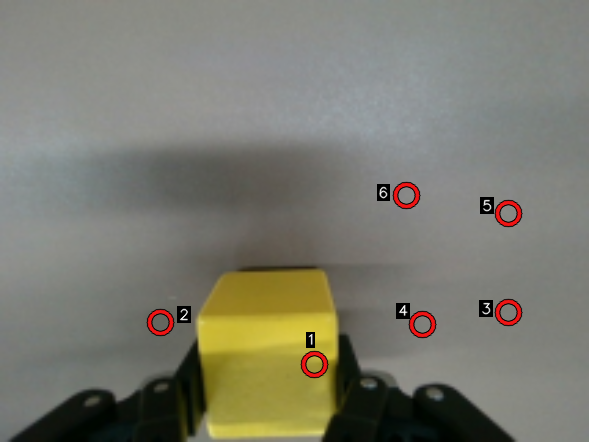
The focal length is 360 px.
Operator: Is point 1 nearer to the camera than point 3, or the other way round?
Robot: point 1
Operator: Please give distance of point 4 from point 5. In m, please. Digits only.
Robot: 0.066
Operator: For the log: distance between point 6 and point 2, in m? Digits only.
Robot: 0.133
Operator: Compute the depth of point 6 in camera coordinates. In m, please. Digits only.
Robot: 0.162
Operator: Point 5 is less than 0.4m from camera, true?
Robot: Yes.
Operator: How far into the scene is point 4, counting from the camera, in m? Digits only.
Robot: 0.175
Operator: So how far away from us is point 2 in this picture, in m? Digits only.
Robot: 0.174
